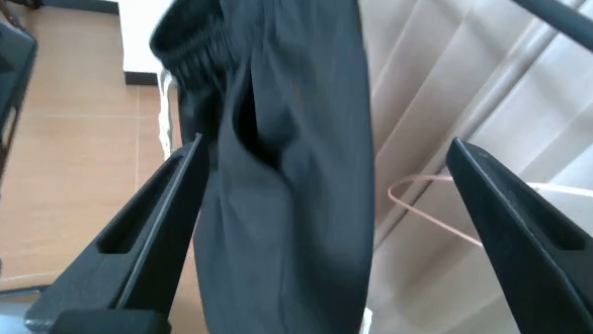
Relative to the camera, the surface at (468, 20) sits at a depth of 0.74 m.
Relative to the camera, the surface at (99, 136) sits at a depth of 1.49 m.
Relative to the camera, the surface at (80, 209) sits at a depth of 1.25 m.
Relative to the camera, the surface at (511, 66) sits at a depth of 0.66 m.
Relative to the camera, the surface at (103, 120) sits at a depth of 1.55 m.
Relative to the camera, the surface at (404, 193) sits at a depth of 1.00 m.
